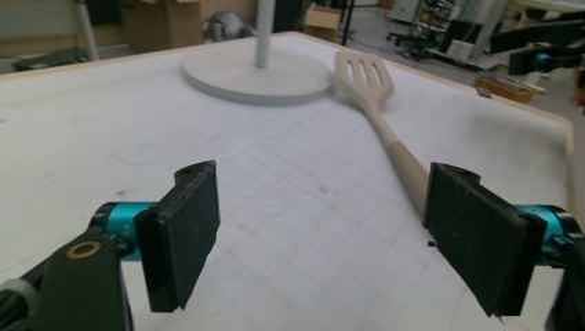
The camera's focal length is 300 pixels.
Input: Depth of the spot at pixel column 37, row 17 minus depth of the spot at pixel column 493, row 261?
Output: 140 cm
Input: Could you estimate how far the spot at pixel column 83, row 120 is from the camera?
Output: 28 cm
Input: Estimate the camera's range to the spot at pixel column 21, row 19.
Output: 144 cm
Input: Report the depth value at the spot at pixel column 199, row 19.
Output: 210 cm
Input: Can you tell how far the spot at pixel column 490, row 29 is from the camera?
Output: 299 cm
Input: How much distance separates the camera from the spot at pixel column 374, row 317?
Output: 16 cm
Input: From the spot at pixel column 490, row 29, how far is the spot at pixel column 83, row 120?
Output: 373 cm
